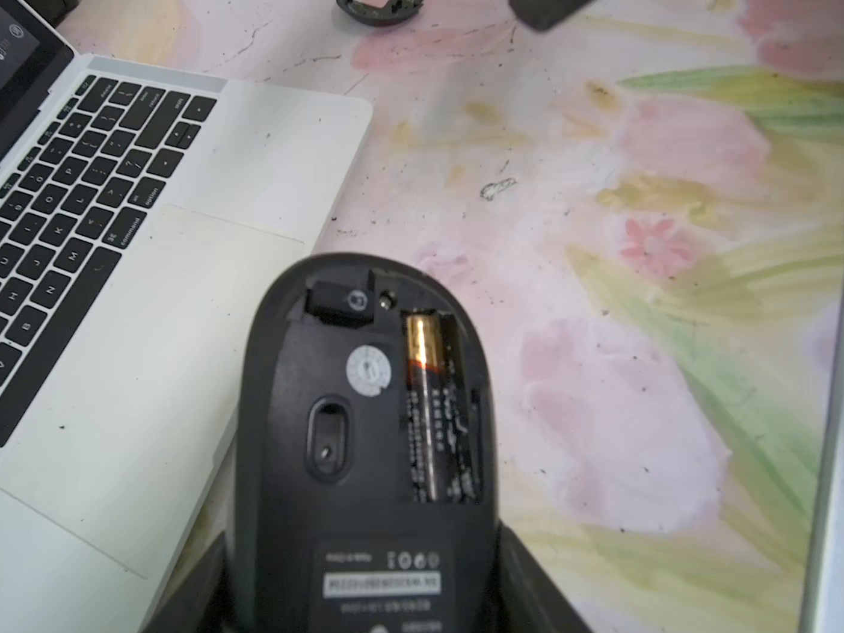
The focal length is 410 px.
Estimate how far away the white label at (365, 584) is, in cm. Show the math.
Real size ≈ 2.2 cm
Edges: (323, 586), (441, 581)
Apparent size = √((441 - 323)² + (586 - 581)²) = 118 px
Distance from the camera = focal length × real size / apparent size = 410 × 2.2 / 118 = 7.6 cm
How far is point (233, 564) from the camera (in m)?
0.070
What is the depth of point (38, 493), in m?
0.162
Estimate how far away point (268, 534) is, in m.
0.070
